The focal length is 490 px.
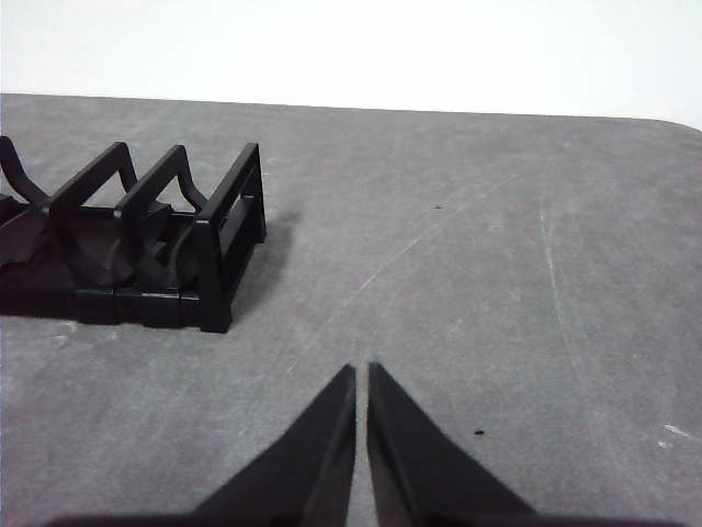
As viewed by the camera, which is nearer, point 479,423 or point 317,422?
point 317,422

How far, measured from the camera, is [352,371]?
0.12 m

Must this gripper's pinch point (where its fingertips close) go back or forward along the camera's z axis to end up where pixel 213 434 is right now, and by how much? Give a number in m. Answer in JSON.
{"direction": "forward", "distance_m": 0.121}

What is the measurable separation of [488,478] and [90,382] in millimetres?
257

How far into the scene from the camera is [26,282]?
0.33 metres

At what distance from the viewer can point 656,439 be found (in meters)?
0.25

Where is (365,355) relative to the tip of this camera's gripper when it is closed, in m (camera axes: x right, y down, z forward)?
(0.003, 0.026, 0.170)

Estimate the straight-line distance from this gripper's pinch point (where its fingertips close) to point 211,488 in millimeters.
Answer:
138

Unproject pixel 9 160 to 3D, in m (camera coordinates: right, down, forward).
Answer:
(-0.255, -0.074, 0.360)

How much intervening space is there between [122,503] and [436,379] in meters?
0.16

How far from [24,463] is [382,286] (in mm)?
224

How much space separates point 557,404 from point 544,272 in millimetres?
129

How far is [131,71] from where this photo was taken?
0.68 m

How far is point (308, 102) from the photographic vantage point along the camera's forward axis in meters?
0.70

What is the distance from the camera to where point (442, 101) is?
0.69 m

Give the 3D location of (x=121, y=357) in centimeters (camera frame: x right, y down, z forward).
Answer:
(-13.7, 5.5, 28.5)

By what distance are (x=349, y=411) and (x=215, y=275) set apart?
0.675 feet

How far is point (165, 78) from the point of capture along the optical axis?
0.68 meters

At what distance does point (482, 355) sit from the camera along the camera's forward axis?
0.975 ft

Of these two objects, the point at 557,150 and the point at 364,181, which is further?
the point at 557,150

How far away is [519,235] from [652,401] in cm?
17.7

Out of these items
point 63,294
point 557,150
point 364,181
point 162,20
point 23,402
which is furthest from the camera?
point 162,20

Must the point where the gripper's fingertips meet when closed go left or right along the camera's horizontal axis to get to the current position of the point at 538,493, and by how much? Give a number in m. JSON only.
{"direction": "right", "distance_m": 0.079}

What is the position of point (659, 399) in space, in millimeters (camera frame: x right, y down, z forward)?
(165, 76, 274)

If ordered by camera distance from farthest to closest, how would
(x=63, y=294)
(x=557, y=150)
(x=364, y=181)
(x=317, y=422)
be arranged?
(x=557, y=150)
(x=364, y=181)
(x=63, y=294)
(x=317, y=422)

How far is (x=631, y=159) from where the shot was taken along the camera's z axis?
571mm

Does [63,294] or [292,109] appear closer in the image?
[63,294]
